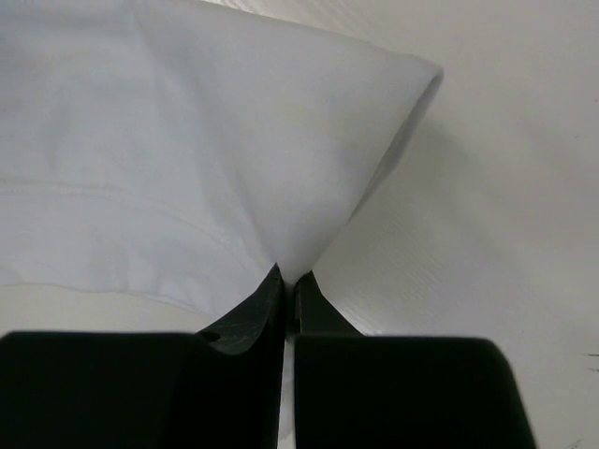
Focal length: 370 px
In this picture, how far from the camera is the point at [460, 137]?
I'd estimate 22.6cm.

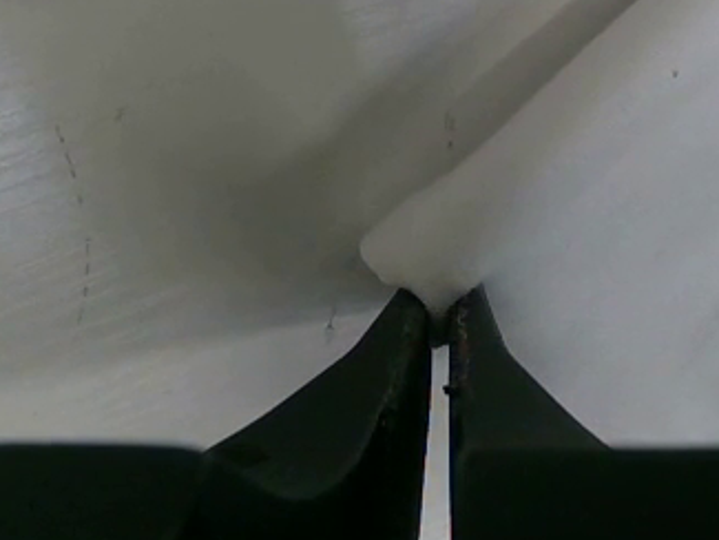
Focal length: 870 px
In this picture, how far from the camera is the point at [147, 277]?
I'd estimate 13.6cm.

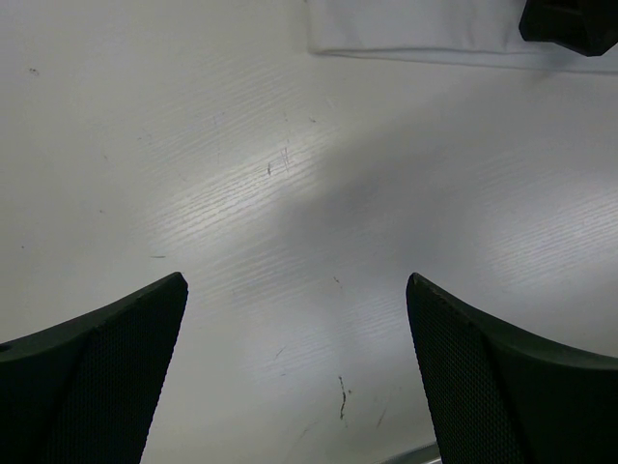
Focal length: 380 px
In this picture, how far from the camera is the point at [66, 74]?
I'd estimate 28.5cm.

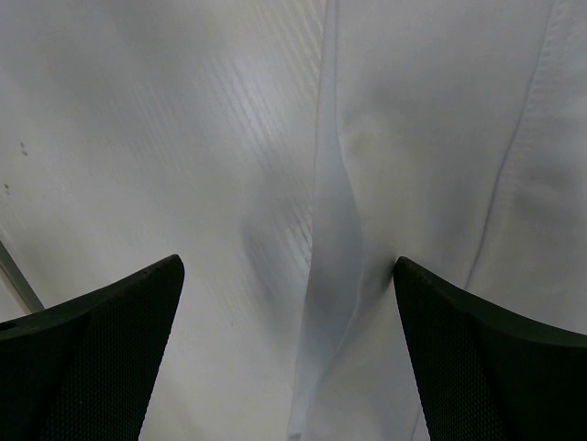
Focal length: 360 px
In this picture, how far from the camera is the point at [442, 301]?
I'd estimate 9.7cm.

